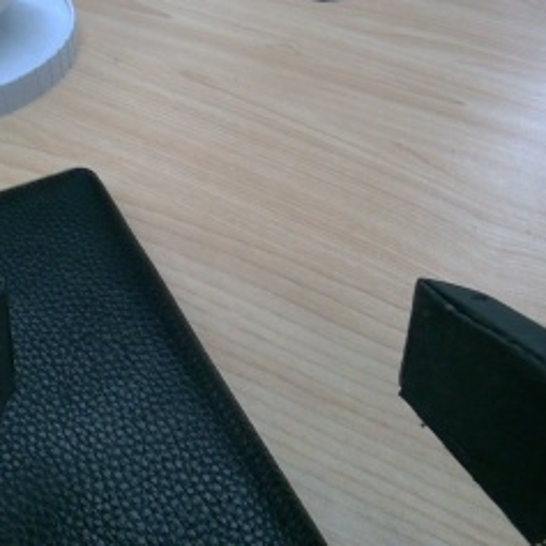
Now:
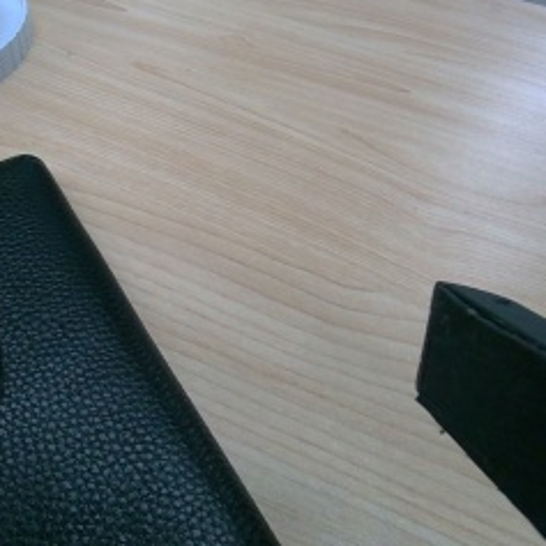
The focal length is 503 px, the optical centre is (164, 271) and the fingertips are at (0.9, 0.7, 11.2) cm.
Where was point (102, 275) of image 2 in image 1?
[160, 294]
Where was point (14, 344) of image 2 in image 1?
[76, 365]
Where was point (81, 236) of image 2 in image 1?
[137, 252]
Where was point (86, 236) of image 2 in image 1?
[141, 251]
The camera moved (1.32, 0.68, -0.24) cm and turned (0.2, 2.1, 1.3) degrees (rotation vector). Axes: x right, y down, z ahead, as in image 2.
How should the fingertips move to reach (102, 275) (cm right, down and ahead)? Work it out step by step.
Match in image 1: (160, 294)
Lens distortion: small
Without the rotation = (160, 294) rotated by (-0.2, -2.1, -1.3) degrees = (142, 296)
Disparity in x = 142 - 102 = 40 px
Pixels from centre = 142 - 164 = -22 px
Depth = (focal length × move right - pixels from centre × move ahead) / disparity = (503 × 1.32 - (-22) × (-0.24)) / 40 = (663.96 - 5.28) / 40 = 658.68 / 40 = 16.5 cm
Right of the camera = (x - centre x) × depth / focal length = (102 - 164) × 16.5 / 503 = -2.0 cm
Down from the camera = (y - centre y) × depth / focal length = (275 - 271) × 16.5 / 503 = 0.1 cm
Offset = (right, down, depth) - fingertips = (-2.0, 0.1, 16.5) - (0.9, 0.7, 11.2) = (-2.9, -0.6, 5.3) cm
If I closed now, would that point be between the fingertips? no
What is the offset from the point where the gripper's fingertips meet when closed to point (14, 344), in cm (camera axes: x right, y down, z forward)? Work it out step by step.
Match in image 1: (76, 365)
Lens distortion: small
Without the rotation = (76, 365) rotated by (-0.2, -2.1, -1.3) degrees = (59, 370)
Disparity in x = 59 - 14 = 45 px
Pixels from centre = 59 - 164 = -105 px
Depth = (focal length × move right - pixels from centre × move ahead) / disparity = (503 × 1.32 - (-105) × (-0.24)) / 45 = (663.96 - 25.2) / 45 = 638.76 / 45 = 14.2 cm
Right of the camera = (x - centre x) × depth / focal length = (14 - 164) × 14.2 / 503 = -4.2 cm
Down from the camera = (y - centre y) × depth / focal length = (344 - 271) × 14.2 / 503 = 2.1 cm
Offset = (right, down, depth) - fingertips = (-4.2, 2.1, 14.2) - (0.9, 0.7, 11.2) = (-5.1, 1.4, 3.0) cm
If I closed now, would that point be between the fingertips? no
